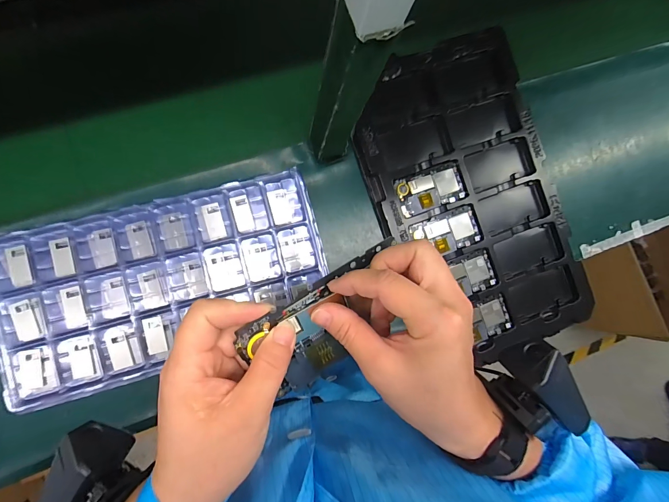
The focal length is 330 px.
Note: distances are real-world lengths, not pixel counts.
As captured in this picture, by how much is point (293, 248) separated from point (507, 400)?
0.973 feet

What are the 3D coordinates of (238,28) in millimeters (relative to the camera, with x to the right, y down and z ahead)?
(-184, -428, 628)

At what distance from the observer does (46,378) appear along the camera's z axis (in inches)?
15.23

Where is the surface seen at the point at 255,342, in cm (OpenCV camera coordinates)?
(-4.8, 5.6, 20.0)

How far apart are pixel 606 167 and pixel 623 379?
152.9 centimetres

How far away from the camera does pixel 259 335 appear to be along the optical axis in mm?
201

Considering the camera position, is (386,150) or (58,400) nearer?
(58,400)

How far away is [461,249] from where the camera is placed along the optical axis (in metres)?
0.585

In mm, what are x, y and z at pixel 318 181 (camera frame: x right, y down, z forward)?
(-27, -118, 558)

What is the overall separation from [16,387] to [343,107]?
1.629ft

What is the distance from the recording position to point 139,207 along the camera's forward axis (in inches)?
16.30

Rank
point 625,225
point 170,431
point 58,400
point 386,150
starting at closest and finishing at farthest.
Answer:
point 170,431
point 58,400
point 386,150
point 625,225

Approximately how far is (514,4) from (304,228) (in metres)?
0.754

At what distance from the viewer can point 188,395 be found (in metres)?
0.171

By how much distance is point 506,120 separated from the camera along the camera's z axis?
61.8cm

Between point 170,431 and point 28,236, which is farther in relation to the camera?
point 28,236

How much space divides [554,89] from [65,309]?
886 mm

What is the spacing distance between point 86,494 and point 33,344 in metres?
0.305

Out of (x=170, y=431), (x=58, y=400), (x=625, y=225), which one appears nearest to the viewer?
(x=170, y=431)

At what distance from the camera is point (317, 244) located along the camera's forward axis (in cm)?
43.6

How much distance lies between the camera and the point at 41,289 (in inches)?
15.30

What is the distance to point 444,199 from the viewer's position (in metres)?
0.585
